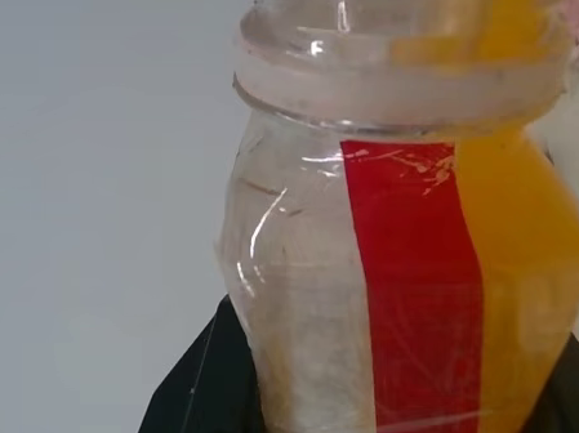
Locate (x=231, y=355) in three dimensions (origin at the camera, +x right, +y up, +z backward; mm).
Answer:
(-8, -19, -70)

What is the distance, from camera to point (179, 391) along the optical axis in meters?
0.065

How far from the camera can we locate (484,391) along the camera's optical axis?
2.36 inches

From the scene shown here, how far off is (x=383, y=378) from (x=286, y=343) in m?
0.013

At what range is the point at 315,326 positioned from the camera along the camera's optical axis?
0.200 ft

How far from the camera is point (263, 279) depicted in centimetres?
6.3

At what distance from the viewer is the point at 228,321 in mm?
76

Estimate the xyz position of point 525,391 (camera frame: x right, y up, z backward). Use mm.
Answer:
(30, -22, -61)

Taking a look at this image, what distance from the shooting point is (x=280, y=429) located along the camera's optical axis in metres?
0.067

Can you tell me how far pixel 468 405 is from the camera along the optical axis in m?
0.061

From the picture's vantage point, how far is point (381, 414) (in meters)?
0.062

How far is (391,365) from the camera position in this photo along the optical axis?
60mm

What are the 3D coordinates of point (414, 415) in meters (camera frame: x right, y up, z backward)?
(0.016, -0.025, -0.061)
